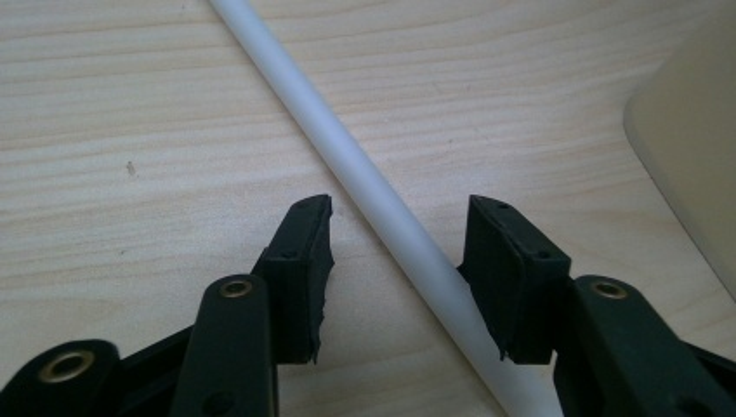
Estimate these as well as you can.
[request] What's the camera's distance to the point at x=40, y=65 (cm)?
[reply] 13.8 centimetres.
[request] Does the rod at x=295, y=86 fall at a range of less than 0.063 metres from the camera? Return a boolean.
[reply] False
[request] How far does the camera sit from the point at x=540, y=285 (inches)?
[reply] Roughly 2.7 inches from the viewpoint.
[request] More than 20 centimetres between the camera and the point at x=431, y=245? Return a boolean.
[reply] False
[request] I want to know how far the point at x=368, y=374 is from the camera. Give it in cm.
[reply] Looks like 9.9 centimetres.
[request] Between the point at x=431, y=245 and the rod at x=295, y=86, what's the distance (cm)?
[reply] My estimate is 7.4 centimetres.
